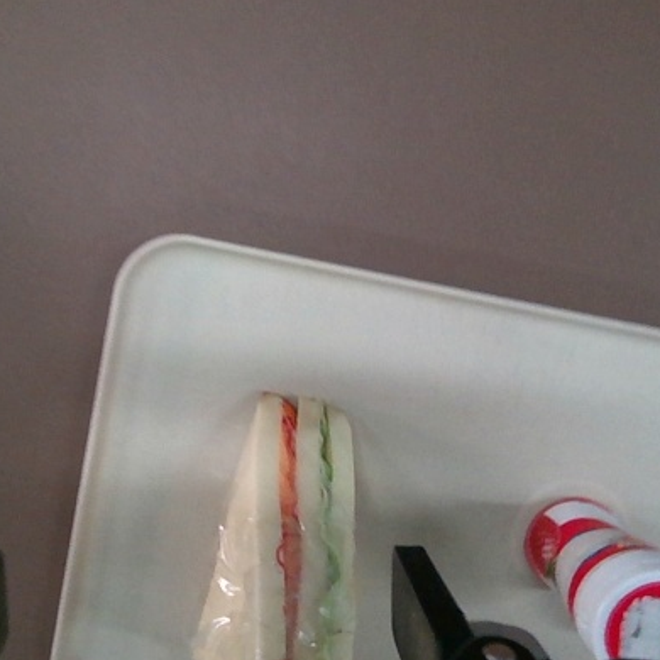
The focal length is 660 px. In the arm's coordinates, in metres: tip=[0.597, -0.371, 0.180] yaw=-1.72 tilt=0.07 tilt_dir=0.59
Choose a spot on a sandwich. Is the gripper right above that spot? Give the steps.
Sandwich: pixel (278, 616)
Going straight down, the gripper lands at: (234, 379)
Error right in the image ≈ 0.021 m
Error up in the image ≈ -0.080 m
Image right, in the arm's axes = (cos(yaw), sin(yaw)) = (cos(-1.72), sin(-1.72)) = (-0.149, -0.989)
Image up, in the arm's axes = (-sin(yaw), cos(yaw)) = (0.989, -0.149)
Move = error right * image right + error up * image up = 0.021 * (-0.149, -0.989) + (-0.080) * (0.989, -0.149) = (-0.082, -0.009) m
New position = tip + move = (0.597, -0.371) + (-0.082, -0.009) = (0.515, -0.380) m
Length of the move = sqrt((-0.082)^2 + (-0.009)^2) = 0.082 m
Lined up (within 0.02 m)? 0.082 >= 0.02, so no
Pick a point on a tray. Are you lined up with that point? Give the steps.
Tray: pixel (488, 405)
Going straight down, the gripper lands at: (234, 379)
Error right in the image ≈ 0.131 m
Error up in the image ≈ -0.015 m
Image right, in the arm's axes = (cos(yaw), sin(yaw)) = (cos(-1.72), sin(-1.72)) = (-0.149, -0.989)
Image up, in the arm's axes = (-sin(yaw), cos(yaw)) = (0.989, -0.149)
Move = error right * image right + error up * image up = 0.131 * (-0.149, -0.989) + (-0.015) * (0.989, -0.149) = (-0.034, -0.127) m
New position = tip + move = (0.597, -0.371) + (-0.034, -0.127) = (0.563, -0.498) m
Length of the move = sqrt((-0.034)^2 + (-0.127)^2) = 0.131 m
Lined up (within 0.02 m)? 0.131 >= 0.02, so no
